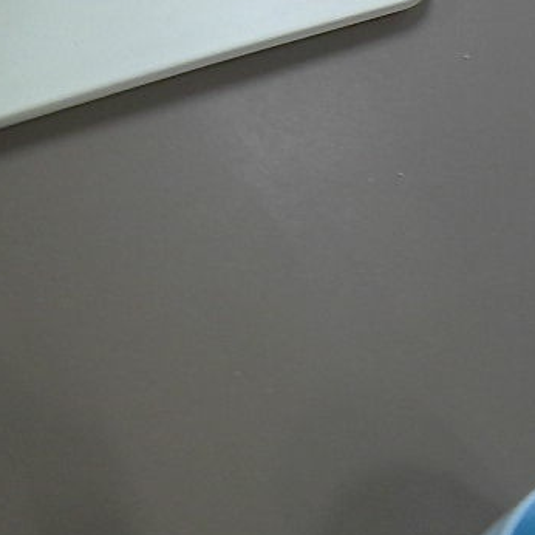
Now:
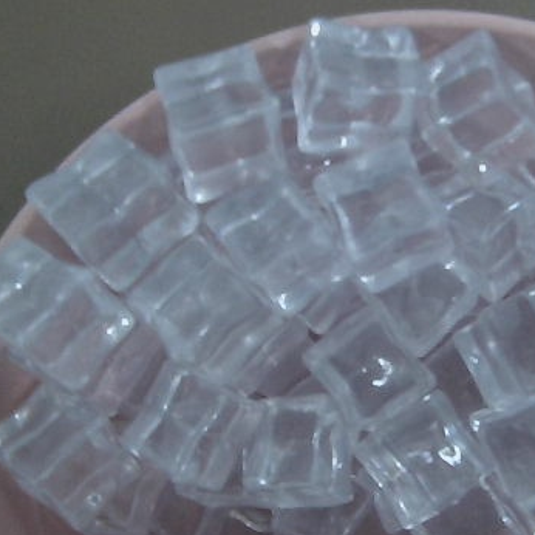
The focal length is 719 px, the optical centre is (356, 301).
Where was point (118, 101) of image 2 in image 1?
out of view
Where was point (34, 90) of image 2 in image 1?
out of view
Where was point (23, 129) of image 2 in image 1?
out of view
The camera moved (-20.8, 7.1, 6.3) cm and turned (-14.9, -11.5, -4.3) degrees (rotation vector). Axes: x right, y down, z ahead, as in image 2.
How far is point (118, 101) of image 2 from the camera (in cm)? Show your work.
In image 1: out of view, so can't triangulate
Estimated depth ≈ 25.6 cm
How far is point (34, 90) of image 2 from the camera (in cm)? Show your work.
In image 1: out of view, so can't triangulate
Estimated depth ≈ 25.8 cm
